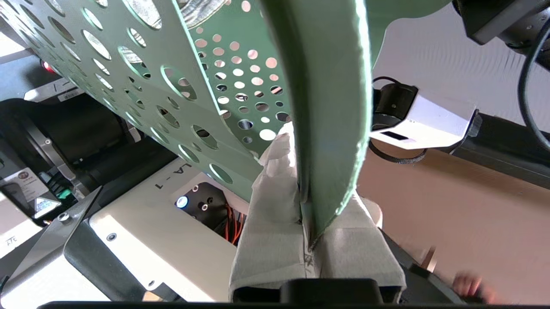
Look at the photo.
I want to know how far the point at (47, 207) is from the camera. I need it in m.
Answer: 0.381 meters
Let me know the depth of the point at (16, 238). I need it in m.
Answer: 0.355 meters
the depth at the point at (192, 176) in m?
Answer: 0.342 meters
